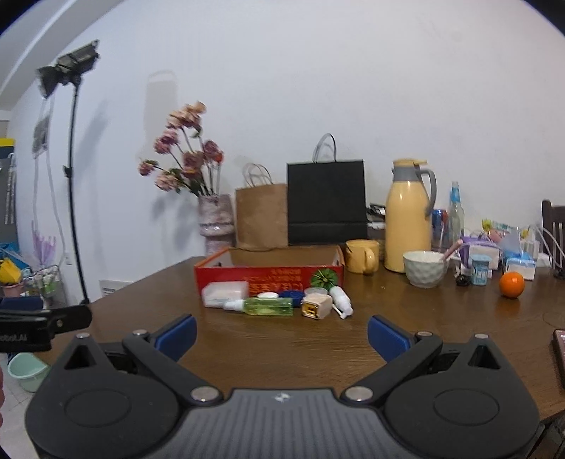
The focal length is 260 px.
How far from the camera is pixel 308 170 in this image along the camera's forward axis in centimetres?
80.5

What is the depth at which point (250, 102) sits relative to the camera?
0.894 meters

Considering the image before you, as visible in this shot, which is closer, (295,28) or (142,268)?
(295,28)

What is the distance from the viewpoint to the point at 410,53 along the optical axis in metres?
0.705

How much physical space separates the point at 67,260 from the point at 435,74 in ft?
7.478

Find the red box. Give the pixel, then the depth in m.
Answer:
(268,275), 0.544 m

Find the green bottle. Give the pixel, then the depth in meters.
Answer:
[269,305], 0.464 meters

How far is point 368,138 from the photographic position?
0.831 meters

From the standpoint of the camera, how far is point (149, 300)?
0.556 metres

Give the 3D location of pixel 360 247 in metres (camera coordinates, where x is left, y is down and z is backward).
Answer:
(-0.203, -0.019, -0.679)

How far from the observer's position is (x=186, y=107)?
0.644m

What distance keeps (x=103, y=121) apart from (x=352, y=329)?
156.4cm

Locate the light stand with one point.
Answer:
[70, 183]

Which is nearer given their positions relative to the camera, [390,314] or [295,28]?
[390,314]

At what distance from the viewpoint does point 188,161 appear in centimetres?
77.6

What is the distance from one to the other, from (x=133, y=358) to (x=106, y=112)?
1589 mm

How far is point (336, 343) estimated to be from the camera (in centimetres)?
36.3

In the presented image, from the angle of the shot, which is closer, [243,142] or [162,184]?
[162,184]

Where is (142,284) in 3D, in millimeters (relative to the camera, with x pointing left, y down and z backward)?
(416, 88, -691)

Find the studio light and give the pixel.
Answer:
(71, 69)

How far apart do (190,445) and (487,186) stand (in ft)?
3.611
